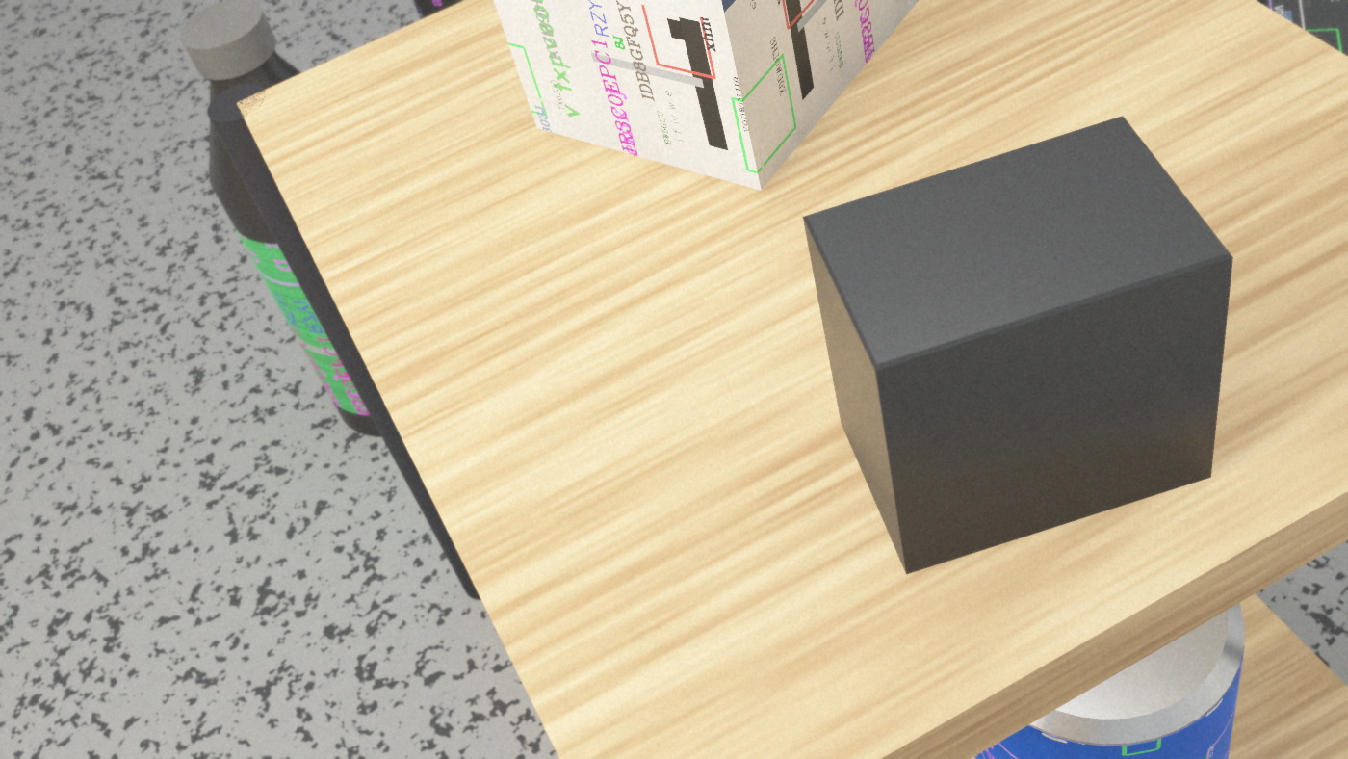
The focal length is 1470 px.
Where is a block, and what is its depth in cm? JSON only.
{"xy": [1023, 340], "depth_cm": 22.2}
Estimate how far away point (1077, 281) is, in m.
0.223
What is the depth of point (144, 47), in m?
0.901
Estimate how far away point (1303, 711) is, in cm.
45.4
